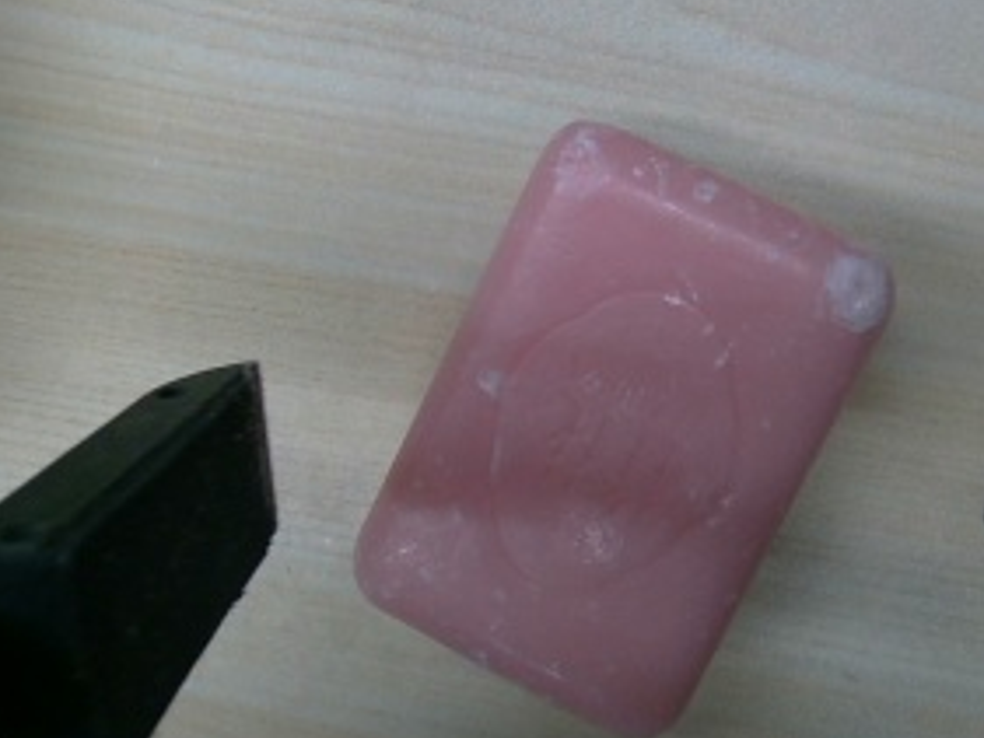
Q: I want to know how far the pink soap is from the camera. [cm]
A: 10.1 centimeters.
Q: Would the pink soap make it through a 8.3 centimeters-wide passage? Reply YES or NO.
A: YES.
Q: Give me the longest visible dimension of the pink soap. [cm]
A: 7.5 centimeters.
